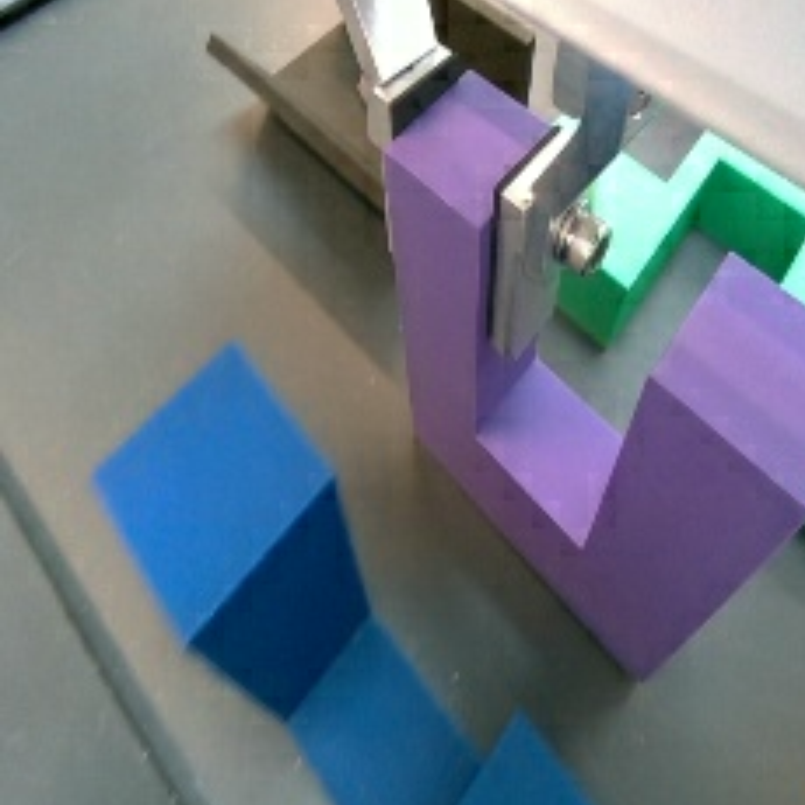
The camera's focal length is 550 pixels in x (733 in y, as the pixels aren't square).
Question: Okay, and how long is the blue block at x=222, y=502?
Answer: around 7 cm

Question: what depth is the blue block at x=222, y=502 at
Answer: around 9 cm

